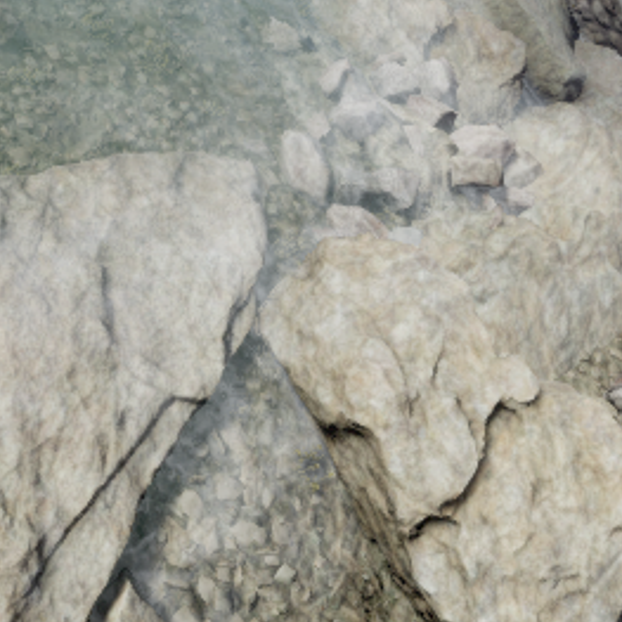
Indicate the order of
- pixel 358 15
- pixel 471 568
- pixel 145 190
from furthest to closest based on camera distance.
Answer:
pixel 358 15 > pixel 145 190 > pixel 471 568

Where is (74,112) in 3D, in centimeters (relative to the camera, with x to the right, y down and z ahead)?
(-268, -226, 808)

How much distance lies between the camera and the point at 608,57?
525 inches

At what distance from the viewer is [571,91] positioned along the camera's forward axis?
12.5m

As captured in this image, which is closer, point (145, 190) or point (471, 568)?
point (471, 568)

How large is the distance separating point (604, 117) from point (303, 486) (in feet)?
28.2

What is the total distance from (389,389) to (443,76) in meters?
6.18

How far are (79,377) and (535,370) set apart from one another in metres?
5.66

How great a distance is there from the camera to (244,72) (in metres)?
9.76

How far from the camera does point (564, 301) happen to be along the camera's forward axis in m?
10.2

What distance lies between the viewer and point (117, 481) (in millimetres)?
6255

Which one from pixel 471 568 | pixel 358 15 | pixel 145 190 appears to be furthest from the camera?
pixel 358 15

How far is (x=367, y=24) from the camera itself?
10909 mm

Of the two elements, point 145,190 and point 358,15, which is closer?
point 145,190

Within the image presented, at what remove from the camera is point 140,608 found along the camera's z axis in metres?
6.09

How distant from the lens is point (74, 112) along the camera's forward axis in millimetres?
8083

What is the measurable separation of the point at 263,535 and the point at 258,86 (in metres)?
5.68

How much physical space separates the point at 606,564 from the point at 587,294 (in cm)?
488

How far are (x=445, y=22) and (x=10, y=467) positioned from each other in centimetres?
910

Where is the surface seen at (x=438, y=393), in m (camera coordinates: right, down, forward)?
(1.05, 0.65, 6.72)

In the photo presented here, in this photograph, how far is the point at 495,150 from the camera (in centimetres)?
1098

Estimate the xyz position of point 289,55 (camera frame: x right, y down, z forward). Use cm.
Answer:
(-33, -366, 1035)
